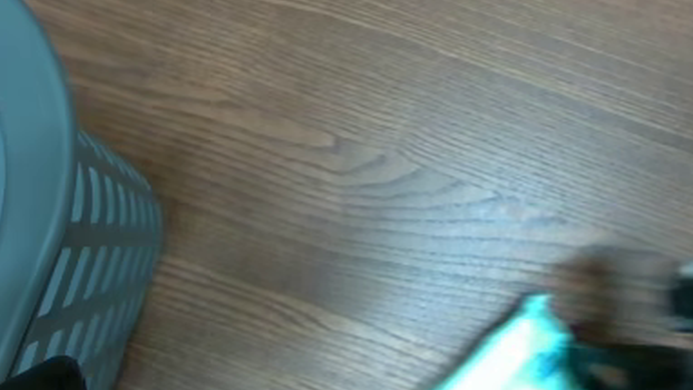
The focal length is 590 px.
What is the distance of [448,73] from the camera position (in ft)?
1.483

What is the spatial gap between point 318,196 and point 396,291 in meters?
0.091

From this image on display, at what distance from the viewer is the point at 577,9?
0.457 m

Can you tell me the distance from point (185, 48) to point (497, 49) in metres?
0.240

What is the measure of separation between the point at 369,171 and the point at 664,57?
0.844 ft

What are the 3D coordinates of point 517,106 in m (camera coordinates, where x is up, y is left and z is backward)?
(0.069, -0.134, -0.450)

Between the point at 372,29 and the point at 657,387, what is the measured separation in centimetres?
31.2

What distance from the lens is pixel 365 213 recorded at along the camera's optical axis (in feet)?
1.454

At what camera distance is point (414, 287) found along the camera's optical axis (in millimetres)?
439

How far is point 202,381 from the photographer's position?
1.421 feet

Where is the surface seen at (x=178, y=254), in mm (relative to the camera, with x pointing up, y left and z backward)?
(-43, 121, -440)

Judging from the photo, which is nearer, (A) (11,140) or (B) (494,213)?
(A) (11,140)

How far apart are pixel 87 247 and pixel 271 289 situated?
196 millimetres

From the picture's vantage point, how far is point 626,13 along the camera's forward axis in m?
0.457

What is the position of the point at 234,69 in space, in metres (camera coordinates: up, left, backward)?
(0.095, 0.083, -0.451)

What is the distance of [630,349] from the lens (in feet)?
1.196

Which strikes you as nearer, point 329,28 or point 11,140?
point 11,140

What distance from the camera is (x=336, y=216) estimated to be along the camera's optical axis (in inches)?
17.43

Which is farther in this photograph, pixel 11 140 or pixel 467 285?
pixel 467 285

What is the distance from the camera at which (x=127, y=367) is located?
0.434 m

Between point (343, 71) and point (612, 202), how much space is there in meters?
0.232
